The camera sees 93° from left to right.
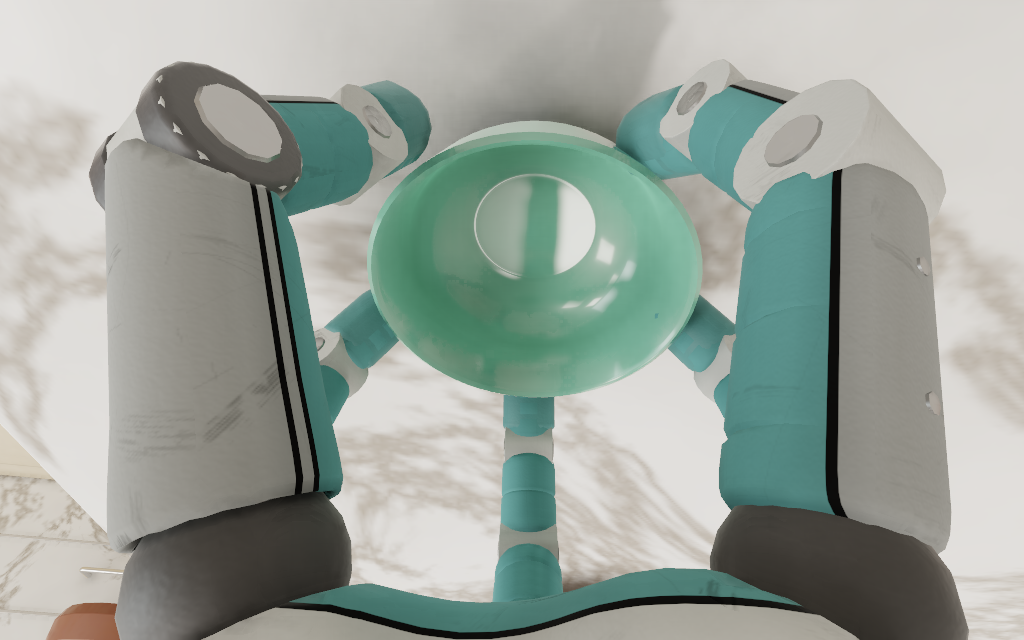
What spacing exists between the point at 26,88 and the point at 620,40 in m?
0.169

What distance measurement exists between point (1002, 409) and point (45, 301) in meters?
0.419

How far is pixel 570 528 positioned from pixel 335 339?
0.241 meters

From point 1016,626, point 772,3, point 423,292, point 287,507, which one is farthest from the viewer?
point 1016,626

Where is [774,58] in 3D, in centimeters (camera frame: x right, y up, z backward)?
(7.0, 7.0, -12.9)

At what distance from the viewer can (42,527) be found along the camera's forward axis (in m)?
1.763

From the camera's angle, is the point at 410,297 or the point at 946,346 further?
the point at 946,346

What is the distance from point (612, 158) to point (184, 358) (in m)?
0.088

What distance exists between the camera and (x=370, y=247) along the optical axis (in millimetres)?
125

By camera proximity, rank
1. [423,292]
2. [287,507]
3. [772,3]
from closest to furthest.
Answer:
[287,507], [772,3], [423,292]

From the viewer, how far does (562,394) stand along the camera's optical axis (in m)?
0.160

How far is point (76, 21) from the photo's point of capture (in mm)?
128

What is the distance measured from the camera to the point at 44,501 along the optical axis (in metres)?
1.829

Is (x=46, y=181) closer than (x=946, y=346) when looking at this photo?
Yes

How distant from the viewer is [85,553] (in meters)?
1.721

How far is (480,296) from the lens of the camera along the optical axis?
17.1cm

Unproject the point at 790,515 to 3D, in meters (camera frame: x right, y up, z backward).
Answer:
(0.024, -0.017, -0.041)

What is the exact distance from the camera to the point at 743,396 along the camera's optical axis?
5.0 centimetres

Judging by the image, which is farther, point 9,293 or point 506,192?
point 9,293

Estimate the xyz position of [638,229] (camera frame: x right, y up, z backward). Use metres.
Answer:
(0.038, 0.028, -0.147)

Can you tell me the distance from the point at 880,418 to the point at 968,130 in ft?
0.504

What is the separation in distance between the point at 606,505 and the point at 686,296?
0.669 ft

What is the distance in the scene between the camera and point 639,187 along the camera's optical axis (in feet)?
0.436
